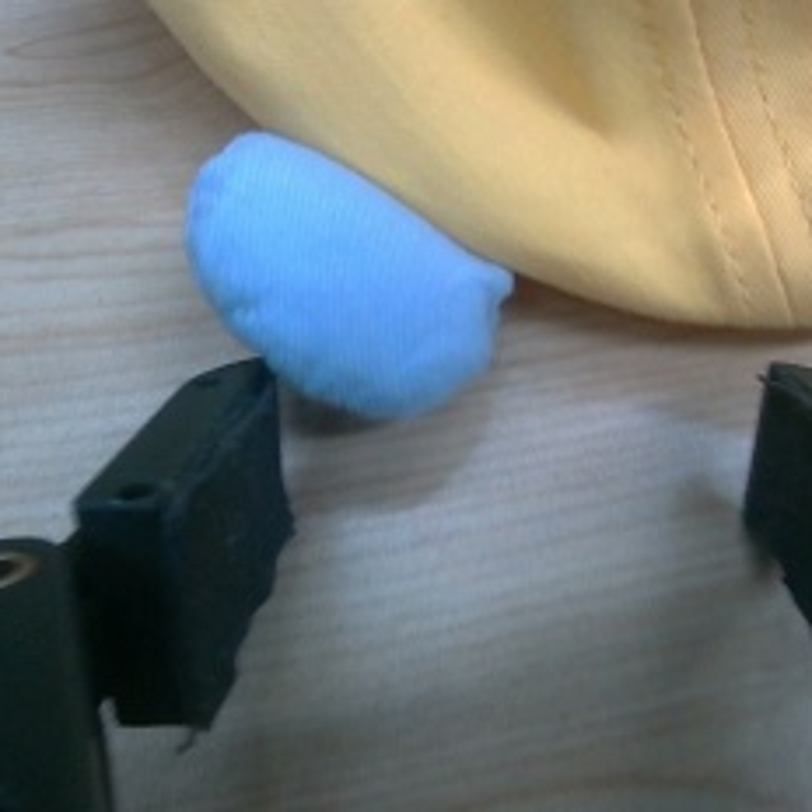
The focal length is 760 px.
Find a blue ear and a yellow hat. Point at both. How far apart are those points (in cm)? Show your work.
Blue ear: at (341, 285), depth ≈ 9.1 cm
Yellow hat: at (740, 148), depth ≈ 9.9 cm
Difference in the image plane ≈ 5.5 cm
Depth difference = 9.9 − 9.1 = 0.8 cm
Straight-line distance = √(difference in the image plane² + depth difference²) = √(5.5² + 0.8²) = 5.6 cm
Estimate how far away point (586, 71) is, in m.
0.10
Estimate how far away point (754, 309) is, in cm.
10.5
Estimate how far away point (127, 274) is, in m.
0.12
